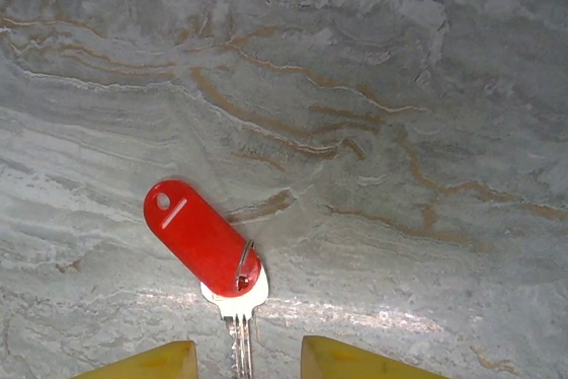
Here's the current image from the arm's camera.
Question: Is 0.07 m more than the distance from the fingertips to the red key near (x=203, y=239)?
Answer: yes

